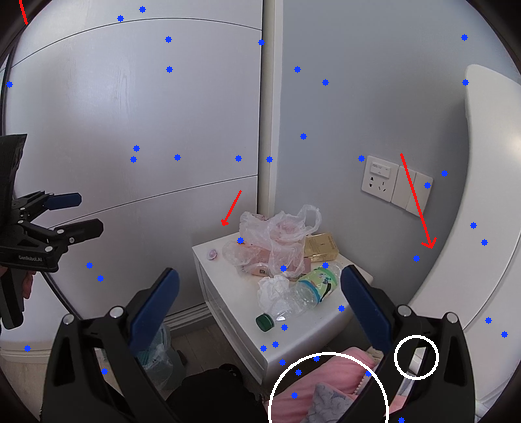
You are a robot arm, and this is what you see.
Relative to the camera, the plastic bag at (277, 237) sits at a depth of 49 centimetres.
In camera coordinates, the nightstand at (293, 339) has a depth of 32 centimetres.
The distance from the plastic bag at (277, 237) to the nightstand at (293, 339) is 24 centimetres.
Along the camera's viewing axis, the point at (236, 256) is 49 centimetres out.
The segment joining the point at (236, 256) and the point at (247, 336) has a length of 21 centimetres.
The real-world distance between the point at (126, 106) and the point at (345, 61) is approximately 59 centimetres.
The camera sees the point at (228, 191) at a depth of 72 centimetres.
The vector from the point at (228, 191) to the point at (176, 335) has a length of 75 centimetres.
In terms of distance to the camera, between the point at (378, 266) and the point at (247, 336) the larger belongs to the point at (378, 266).
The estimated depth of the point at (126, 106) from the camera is 40 centimetres.
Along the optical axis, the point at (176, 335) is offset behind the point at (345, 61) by 44 centimetres.
